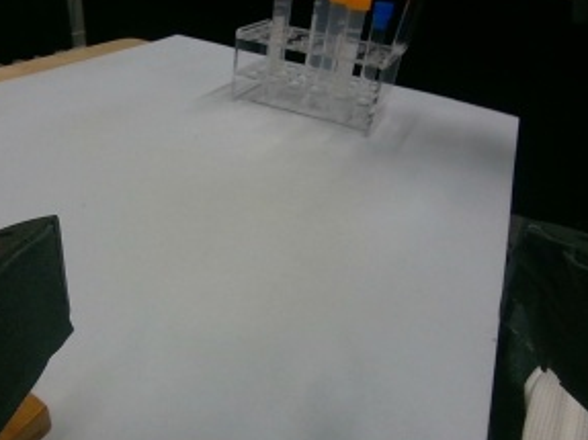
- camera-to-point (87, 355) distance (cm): 19.1
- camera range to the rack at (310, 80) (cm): 46.1
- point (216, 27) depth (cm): 125.1
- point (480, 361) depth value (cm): 23.1
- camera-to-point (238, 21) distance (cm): 120.6
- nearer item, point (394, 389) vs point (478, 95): point (394, 389)
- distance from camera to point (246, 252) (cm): 27.0
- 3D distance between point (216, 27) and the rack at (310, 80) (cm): 92.1
